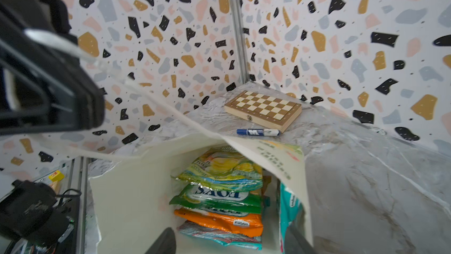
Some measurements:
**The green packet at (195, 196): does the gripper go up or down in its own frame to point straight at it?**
It's down in the gripper's frame.

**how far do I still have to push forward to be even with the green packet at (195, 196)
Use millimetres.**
142 millimetres from the fingertips.

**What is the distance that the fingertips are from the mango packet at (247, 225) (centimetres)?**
The gap is 16.7 centimetres.

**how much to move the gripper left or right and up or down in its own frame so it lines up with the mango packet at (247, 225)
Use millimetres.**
Move the gripper 22 millimetres to the right and 127 millimetres down.

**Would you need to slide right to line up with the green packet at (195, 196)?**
No.

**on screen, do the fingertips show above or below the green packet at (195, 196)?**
In the image, the fingertips are below the green packet at (195, 196).

